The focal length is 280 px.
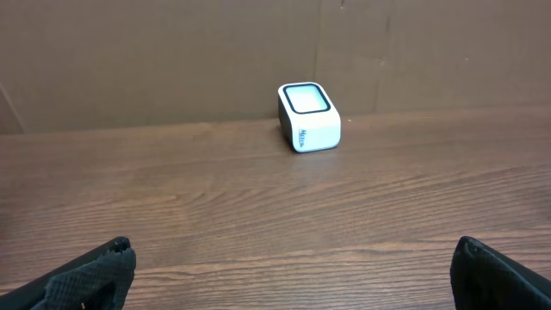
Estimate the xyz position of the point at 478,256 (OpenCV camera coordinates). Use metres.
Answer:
(0.060, 0.030, 0.082)

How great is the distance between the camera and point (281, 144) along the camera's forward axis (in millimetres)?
519

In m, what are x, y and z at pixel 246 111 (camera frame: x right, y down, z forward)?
(-0.068, -0.099, 0.623)

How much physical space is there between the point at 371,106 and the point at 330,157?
0.242 meters

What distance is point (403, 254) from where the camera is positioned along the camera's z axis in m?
0.299

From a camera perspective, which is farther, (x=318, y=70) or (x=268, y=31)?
(x=318, y=70)

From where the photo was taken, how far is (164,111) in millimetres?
607

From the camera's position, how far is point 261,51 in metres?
0.563

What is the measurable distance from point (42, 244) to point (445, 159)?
57.9 cm

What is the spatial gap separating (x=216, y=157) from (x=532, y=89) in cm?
75.8

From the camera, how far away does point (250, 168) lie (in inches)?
17.72

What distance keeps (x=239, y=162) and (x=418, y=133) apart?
0.361m

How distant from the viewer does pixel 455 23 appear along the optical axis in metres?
0.572

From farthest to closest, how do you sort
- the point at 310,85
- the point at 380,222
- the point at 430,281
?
the point at 310,85 > the point at 380,222 > the point at 430,281

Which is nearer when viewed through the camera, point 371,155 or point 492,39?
point 371,155

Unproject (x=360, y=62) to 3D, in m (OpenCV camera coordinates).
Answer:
(0.176, -0.199, 0.593)

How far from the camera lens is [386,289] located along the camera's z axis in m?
0.264

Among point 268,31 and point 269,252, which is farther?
point 268,31

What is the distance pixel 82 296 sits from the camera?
0.240 feet

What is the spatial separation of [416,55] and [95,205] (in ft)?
2.142

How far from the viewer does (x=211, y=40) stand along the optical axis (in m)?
0.545

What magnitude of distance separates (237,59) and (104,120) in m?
0.320

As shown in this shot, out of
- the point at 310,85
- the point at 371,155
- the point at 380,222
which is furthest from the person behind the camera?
the point at 310,85
